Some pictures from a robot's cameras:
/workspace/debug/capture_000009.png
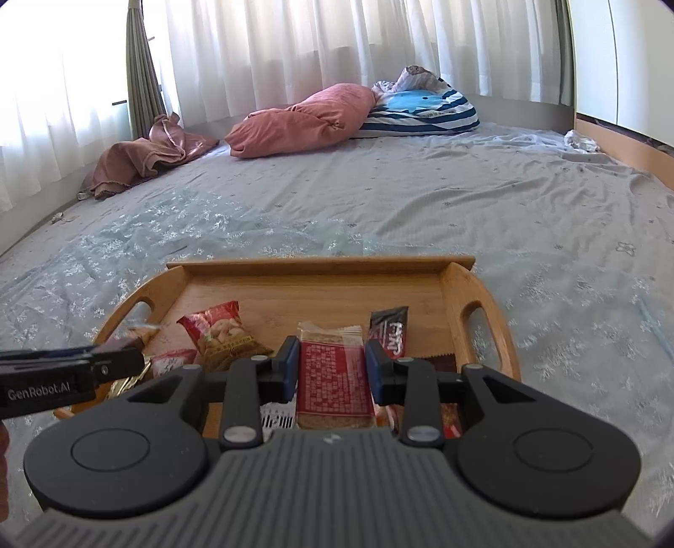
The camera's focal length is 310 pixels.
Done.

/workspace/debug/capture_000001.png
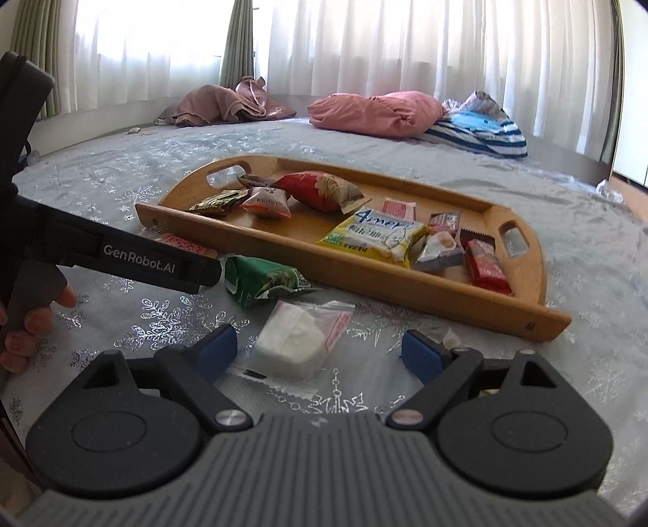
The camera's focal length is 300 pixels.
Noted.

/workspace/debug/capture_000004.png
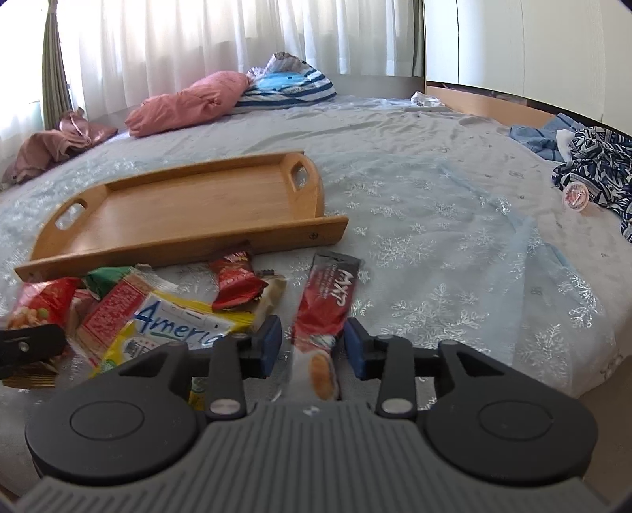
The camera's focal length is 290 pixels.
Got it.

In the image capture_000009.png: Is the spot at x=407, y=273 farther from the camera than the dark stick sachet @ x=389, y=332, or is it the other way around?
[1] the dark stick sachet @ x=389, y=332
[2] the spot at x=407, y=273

2

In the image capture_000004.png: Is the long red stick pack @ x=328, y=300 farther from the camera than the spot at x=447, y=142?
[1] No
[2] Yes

1

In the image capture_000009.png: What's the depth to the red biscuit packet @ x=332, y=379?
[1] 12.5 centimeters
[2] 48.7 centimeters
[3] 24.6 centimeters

1

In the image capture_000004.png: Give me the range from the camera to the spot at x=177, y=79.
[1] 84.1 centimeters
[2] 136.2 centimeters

2

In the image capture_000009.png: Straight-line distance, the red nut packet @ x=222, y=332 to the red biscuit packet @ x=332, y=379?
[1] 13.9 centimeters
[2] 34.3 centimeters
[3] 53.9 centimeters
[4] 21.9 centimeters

1

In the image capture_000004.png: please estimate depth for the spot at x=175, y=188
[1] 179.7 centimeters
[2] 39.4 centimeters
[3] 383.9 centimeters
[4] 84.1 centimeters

2

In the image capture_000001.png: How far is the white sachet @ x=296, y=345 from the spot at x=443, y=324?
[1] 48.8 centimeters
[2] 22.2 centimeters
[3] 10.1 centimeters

3

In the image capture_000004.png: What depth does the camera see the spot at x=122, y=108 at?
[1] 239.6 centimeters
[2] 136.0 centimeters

2

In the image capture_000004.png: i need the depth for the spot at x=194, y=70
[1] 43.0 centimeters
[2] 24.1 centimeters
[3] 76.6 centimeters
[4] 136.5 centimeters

4

